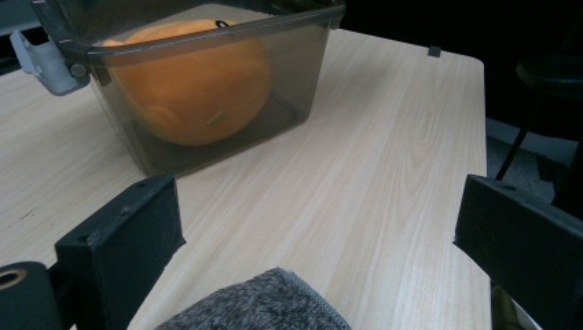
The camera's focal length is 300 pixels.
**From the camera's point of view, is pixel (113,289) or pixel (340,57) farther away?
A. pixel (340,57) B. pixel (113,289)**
A

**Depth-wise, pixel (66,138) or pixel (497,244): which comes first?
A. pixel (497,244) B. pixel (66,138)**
A

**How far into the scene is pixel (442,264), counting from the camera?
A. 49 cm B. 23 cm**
B

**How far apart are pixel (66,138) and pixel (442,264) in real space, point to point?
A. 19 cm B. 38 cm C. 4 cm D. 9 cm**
B

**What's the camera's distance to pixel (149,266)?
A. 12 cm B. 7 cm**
B

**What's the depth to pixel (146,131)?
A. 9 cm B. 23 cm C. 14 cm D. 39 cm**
B

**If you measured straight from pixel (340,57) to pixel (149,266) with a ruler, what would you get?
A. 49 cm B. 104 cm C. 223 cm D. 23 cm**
A

